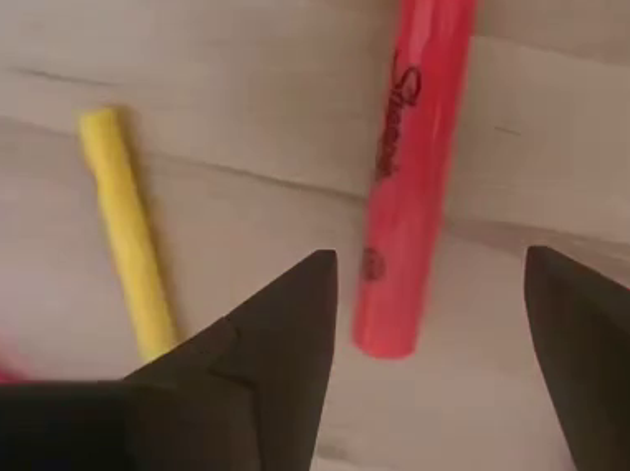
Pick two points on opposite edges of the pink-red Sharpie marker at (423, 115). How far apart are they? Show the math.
True size ≈ 1.6 cm
Endpoints: (386, 109), (456, 121)
Size in pixels = √((456 - 386)² + (121 - 109)²) = 71 px
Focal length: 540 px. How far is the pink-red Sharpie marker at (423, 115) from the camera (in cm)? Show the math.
Distance = focal length × true size / size in pixels = 540 × 1.6 / 71 = 12.2 cm
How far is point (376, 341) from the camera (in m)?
0.136
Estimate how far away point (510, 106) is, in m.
0.131
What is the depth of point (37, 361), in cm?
16.7
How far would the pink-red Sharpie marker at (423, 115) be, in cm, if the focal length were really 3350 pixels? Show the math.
Distance = focal length × true size / size in pixels = 3350 × 1.6 / 71 = 75.5 cm
